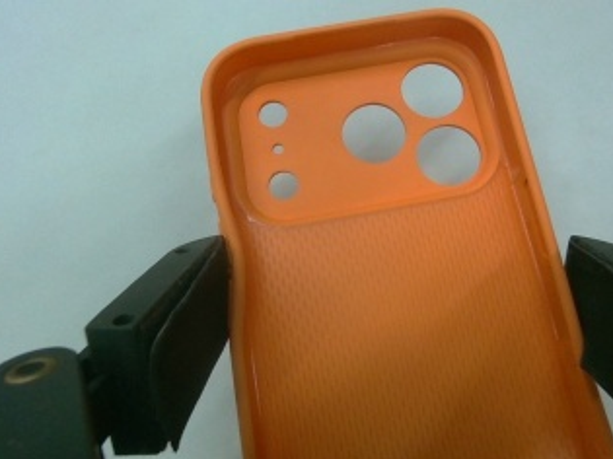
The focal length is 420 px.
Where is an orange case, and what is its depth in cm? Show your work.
Position in the image: (407, 335)
Opposite edges: (235, 271), (554, 233)
Span in pixels = sqrt((554 - 235)^2 + (271 - 233)^2) = 321 px
Physical span: about 6.7 cm
Distance from the camera = focal length * physical span / span in pixels = 420 * 6.7 / 321 = 8.8 cm
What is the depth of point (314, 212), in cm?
9.9
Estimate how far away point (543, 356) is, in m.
0.09
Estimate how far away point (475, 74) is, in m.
0.10
